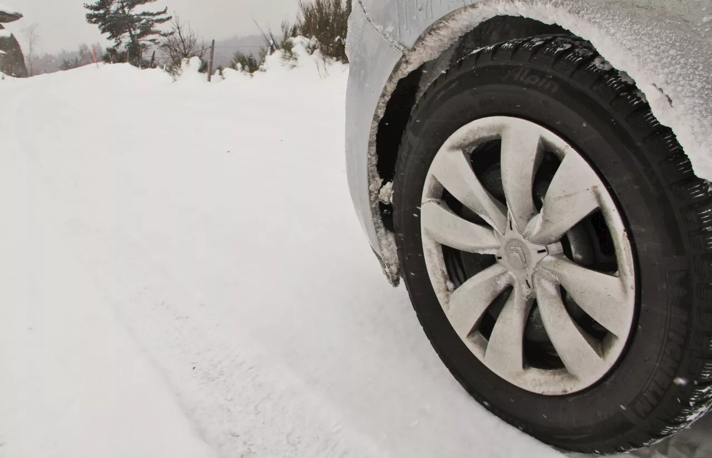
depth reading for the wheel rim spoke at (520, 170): 878 millimetres
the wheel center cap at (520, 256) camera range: 904 millimetres
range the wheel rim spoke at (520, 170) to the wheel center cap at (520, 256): 134 millimetres
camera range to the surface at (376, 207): 1215 millimetres
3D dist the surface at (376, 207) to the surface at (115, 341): 667 millimetres
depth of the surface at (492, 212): 944 millimetres
